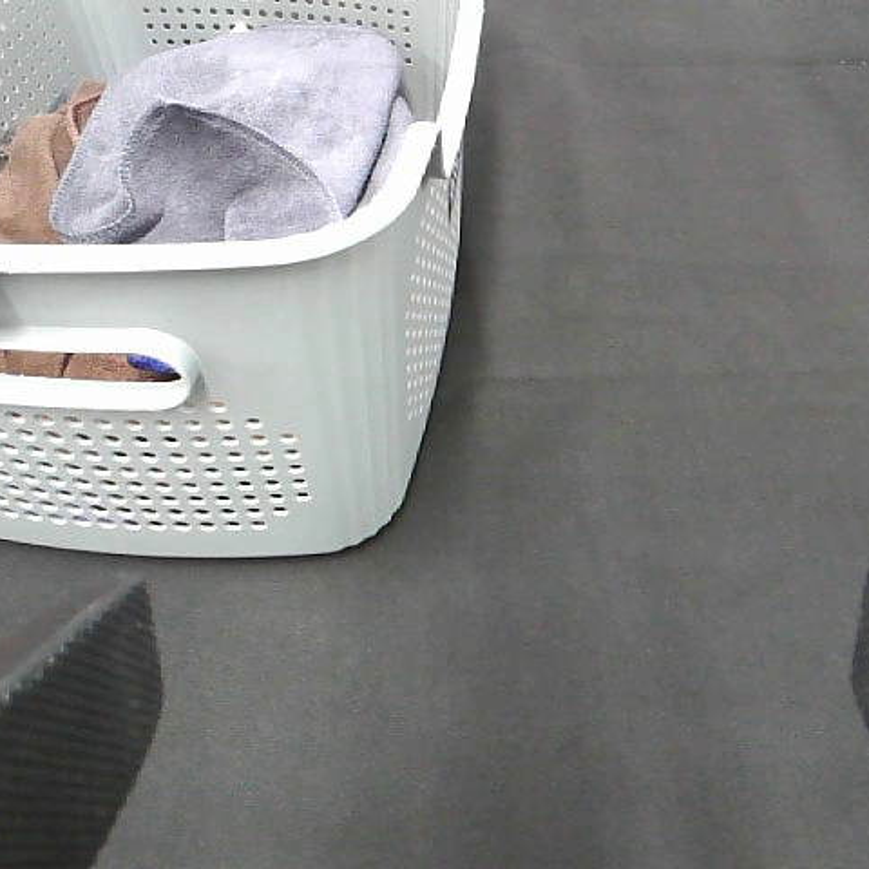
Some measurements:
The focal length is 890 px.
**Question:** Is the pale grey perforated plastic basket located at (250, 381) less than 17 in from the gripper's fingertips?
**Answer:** Yep.

